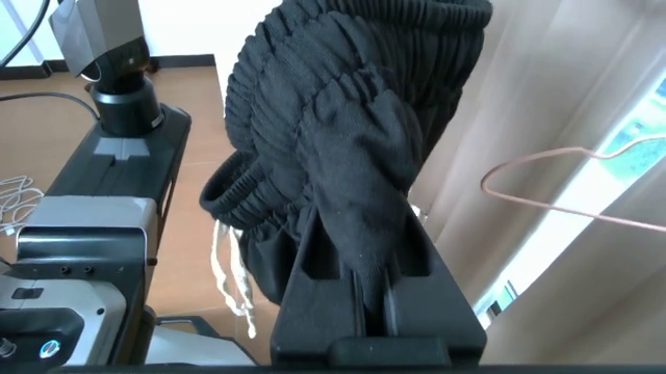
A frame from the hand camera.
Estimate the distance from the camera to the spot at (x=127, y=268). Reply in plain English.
It's about 40.0 cm away.
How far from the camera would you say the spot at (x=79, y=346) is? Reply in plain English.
Close to 32.5 cm.
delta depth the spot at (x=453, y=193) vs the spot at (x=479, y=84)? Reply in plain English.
20.1 cm farther.
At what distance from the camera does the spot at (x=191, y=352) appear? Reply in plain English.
86.1 cm from the camera.
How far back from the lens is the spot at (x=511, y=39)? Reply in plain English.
About 85.7 cm.
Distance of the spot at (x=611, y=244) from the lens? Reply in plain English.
62.4 cm.
